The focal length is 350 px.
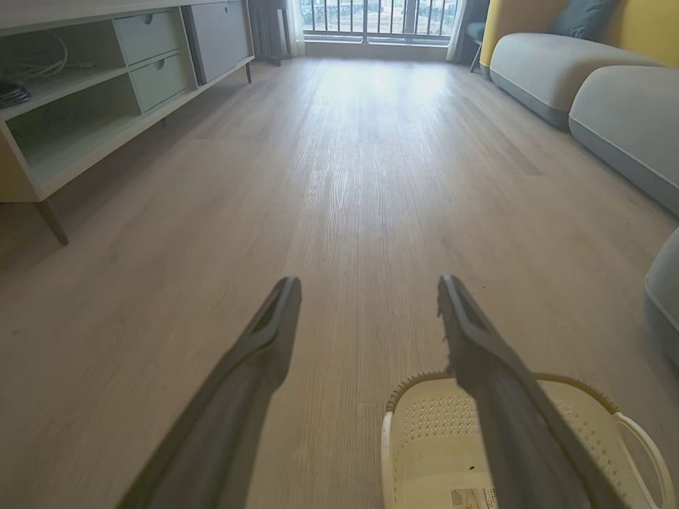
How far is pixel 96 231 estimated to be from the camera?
1.050 m

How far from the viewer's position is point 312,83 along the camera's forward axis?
8.113 ft

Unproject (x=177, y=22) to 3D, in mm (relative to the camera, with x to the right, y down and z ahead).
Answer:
(-661, -945, 1433)

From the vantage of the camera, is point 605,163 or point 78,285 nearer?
point 78,285

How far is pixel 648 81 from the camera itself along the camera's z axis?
1.082 m

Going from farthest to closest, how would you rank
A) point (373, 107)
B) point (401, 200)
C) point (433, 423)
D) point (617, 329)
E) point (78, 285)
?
point (373, 107) > point (401, 200) > point (78, 285) > point (617, 329) > point (433, 423)

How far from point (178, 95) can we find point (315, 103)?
780 mm

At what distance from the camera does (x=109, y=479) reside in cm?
53.5

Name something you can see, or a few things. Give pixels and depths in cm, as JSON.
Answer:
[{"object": "low TV cabinet", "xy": [36, 120], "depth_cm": 125.6}]

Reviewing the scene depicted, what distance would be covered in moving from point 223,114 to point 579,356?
190.7 cm

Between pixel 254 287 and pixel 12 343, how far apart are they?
0.480 m

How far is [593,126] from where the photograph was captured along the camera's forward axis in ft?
4.303

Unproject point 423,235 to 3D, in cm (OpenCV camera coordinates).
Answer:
(24.0, -5.6, 97.6)

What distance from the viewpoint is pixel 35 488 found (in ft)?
1.744

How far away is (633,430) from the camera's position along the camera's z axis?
0.361 m

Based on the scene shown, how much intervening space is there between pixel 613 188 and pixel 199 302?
1402 mm

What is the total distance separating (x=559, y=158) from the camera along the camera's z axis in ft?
4.478
